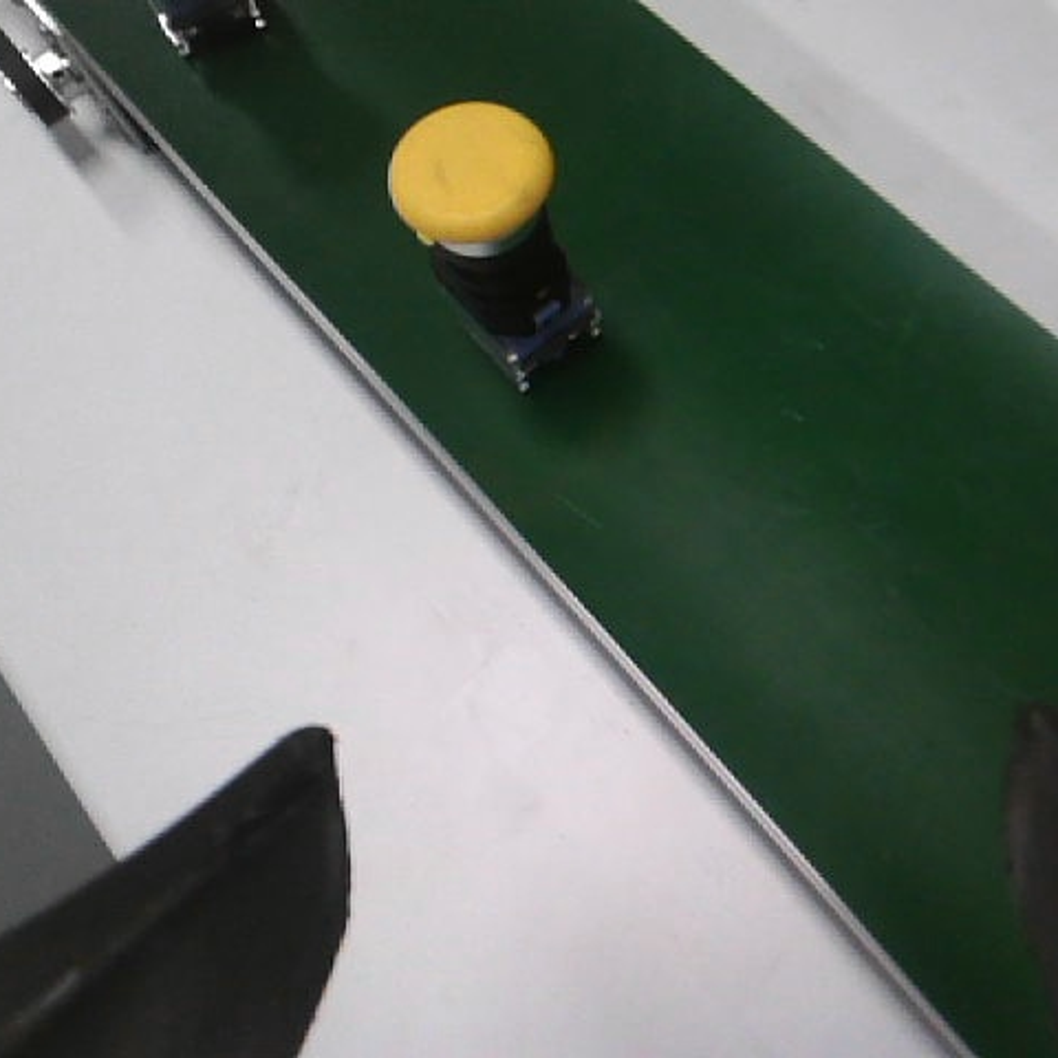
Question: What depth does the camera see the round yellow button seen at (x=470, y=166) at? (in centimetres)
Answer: 24.7 cm

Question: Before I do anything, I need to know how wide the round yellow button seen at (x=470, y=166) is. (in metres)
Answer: 0.037 m

